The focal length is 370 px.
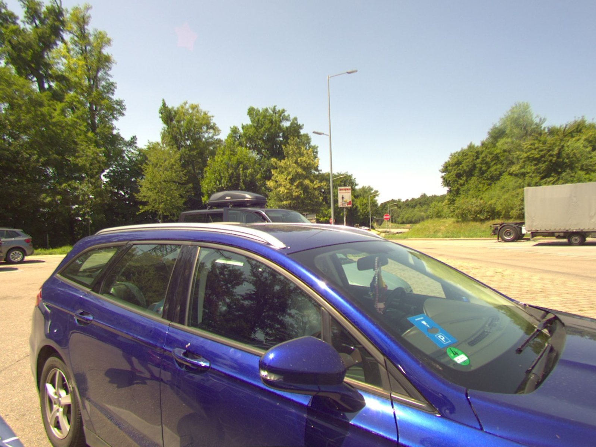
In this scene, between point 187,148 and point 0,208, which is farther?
point 187,148

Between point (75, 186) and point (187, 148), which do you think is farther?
point (187, 148)

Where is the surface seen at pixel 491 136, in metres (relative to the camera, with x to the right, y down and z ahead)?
(25.35, -11.12, 50.69)

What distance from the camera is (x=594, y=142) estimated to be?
132ft

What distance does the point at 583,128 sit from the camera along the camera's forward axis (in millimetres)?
42788

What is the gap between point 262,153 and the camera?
79.1 m

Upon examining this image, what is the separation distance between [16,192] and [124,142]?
19684 millimetres

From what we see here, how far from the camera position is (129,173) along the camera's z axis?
123 ft

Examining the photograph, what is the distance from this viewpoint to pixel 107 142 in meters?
35.7

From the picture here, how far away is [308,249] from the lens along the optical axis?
2498 mm

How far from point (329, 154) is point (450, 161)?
93.5ft

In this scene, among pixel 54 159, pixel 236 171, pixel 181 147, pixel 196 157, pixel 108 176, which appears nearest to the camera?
pixel 54 159

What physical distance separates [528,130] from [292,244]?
49035 mm

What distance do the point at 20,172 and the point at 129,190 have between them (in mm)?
11250

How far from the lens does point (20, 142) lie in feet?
77.5

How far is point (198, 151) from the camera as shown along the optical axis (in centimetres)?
4833

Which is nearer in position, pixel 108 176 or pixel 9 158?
pixel 9 158

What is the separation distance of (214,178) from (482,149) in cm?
3486

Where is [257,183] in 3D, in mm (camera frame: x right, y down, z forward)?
(-3987, -3806, 35826)

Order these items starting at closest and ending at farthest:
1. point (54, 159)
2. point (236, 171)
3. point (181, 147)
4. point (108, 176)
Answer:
point (54, 159)
point (236, 171)
point (108, 176)
point (181, 147)

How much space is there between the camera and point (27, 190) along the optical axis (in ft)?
76.4

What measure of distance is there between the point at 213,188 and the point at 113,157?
10.4m

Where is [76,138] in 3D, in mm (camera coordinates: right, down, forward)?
(-19021, -7073, 30681)
